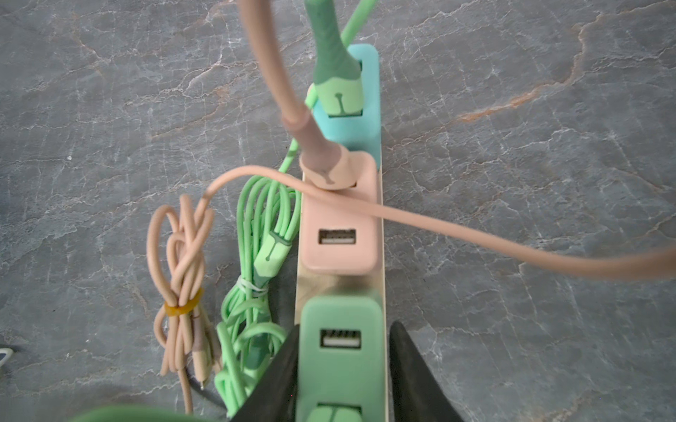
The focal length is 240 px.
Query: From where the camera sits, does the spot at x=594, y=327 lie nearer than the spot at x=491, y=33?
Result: yes
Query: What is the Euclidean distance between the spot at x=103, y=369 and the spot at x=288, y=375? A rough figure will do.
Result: Approximately 17 cm.
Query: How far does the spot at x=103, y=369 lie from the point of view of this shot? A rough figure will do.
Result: Approximately 15 cm.
